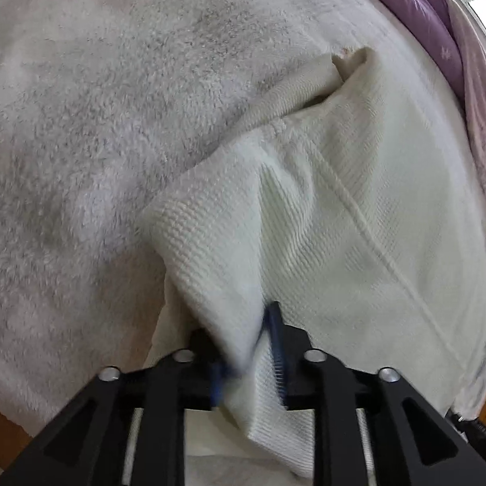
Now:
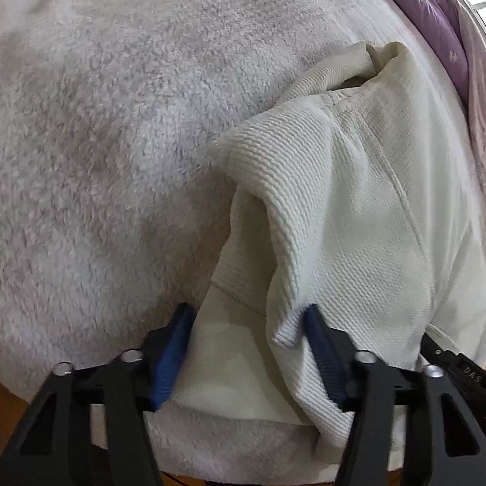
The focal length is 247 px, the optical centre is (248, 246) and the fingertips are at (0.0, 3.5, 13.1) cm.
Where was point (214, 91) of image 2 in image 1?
[153, 143]
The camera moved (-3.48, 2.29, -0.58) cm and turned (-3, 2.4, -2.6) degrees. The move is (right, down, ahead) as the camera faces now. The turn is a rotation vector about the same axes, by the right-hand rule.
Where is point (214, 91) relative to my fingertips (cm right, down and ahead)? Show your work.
In image 1: (153, 143)
Lens distortion: too large to triangulate
Estimated depth ≈ 11.8 cm
Right of the camera ≈ -1.9 cm
Down from the camera ≈ -8.7 cm
Offset = (right, down, depth) - fingertips = (-1.9, -8.7, 11.8) - (0.0, 3.5, 13.1) = (-1.9, -12.2, -1.3) cm
Between the fingers? no
